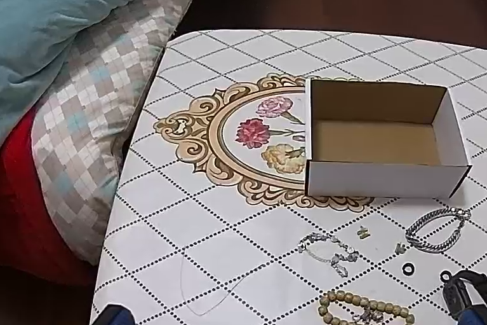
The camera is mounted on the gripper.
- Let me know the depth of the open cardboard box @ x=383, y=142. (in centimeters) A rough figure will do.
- 49 centimeters
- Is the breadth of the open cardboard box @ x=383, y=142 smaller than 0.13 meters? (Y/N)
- N
